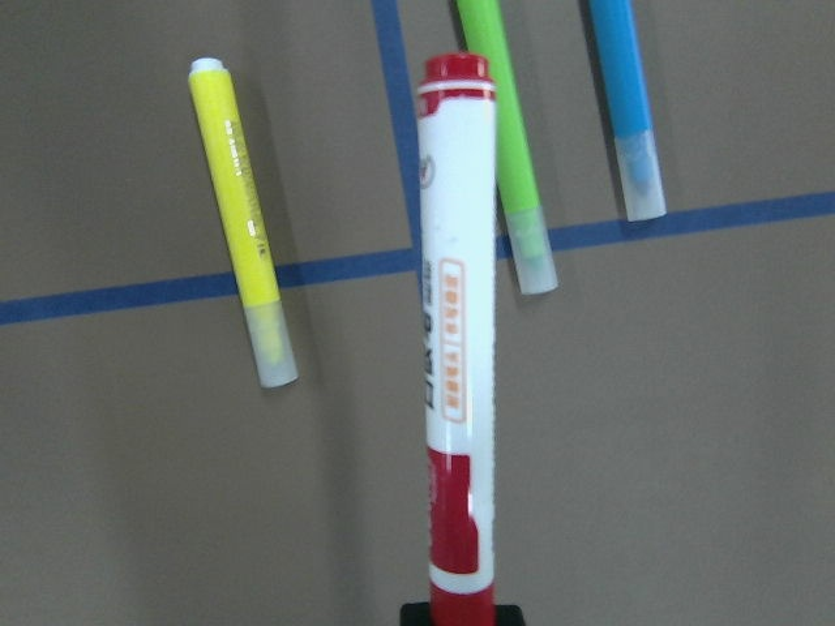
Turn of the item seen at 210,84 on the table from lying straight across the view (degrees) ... 80
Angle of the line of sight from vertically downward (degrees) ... 10
